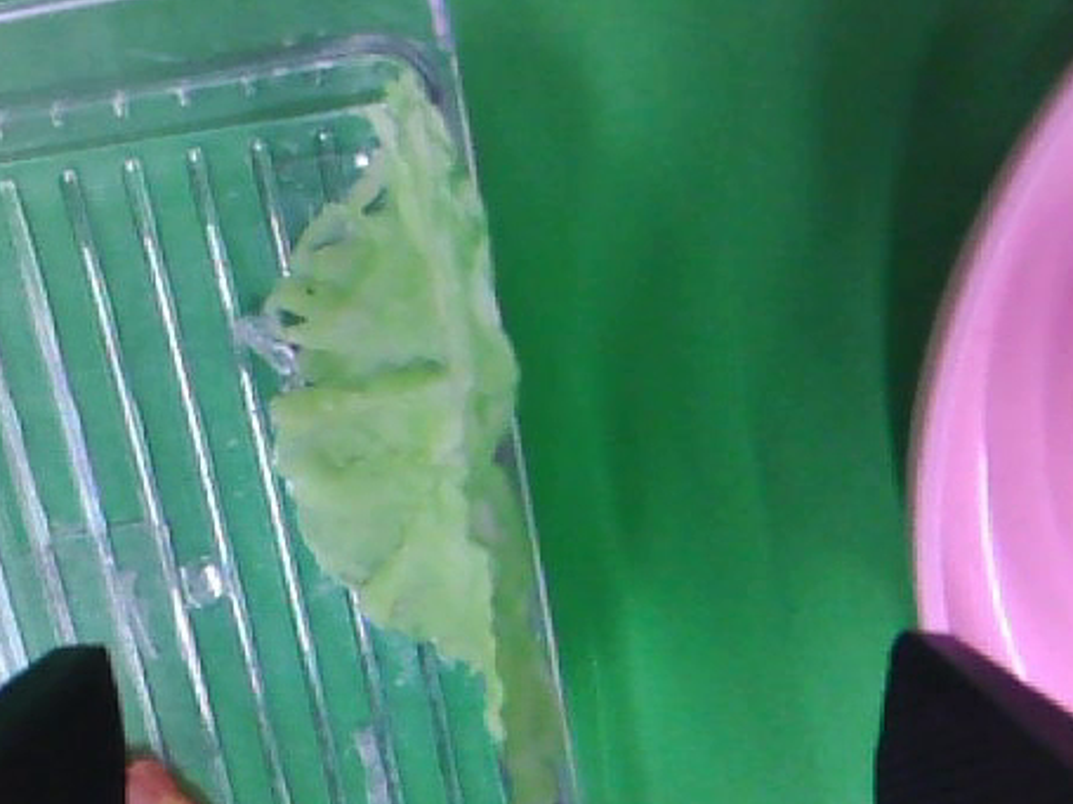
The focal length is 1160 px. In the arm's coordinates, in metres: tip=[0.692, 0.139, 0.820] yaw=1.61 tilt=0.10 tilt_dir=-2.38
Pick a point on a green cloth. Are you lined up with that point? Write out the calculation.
Green cloth: at (751, 111)
Where the gripper would land: (520, 461)
Offset right in the image ≈ 0.035 m
Offset up in the image ≈ 0.059 m
Image right, in the arm's axes = (cos(yaw), sin(yaw)) = (cos(1.61), sin(1.61)) = (-0.039, 0.999)
Image up, in the arm's axes = (-sin(yaw), cos(yaw)) = (-0.999, -0.039)
Move = offset right × image right + offset up × image up = 0.035 × (-0.039, 0.999) + 0.059 × (-0.999, -0.039) = (-0.060, 0.033) m
Goal = tip + move = (0.692, 0.139) + (-0.060, 0.033) = (0.632, 0.172) m
Length of the move = √((-0.060)² + 0.033²) = 0.068 m
Lined up (within 0.02 m)? 0.068 ≥ 0.02, so no
